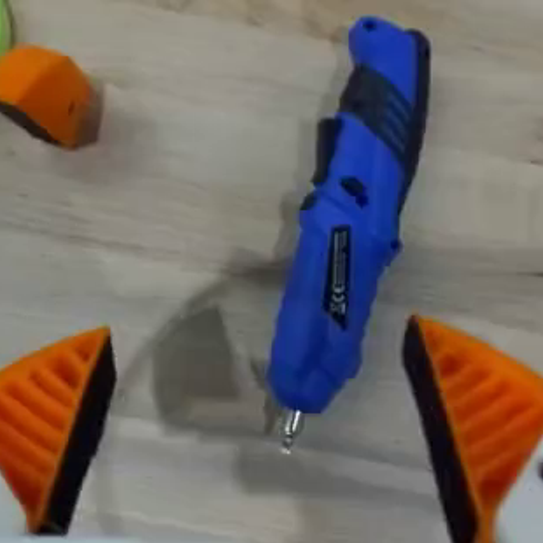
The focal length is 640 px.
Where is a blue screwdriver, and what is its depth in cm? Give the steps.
Pixel: (370, 139)
Opposite edges: (299, 227), (399, 249)
Size in the image = √((399 − 299)² + (249 − 227)²) = 102 px
True size ≈ 5.4 cm
Depth = focal length × true size / size in the image = 640 × 5.4 / 102 = 33.9 cm
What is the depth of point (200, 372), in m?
0.361
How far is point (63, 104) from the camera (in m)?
0.321
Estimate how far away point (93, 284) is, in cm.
36.0
